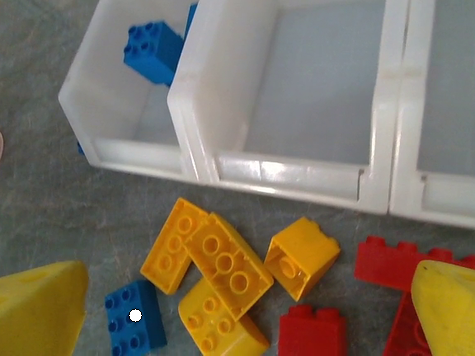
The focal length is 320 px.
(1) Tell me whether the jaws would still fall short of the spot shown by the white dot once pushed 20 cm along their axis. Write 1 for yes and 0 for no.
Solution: 0
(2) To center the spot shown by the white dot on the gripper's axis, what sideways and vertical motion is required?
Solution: 8.0 cm left, 12.6 cm down
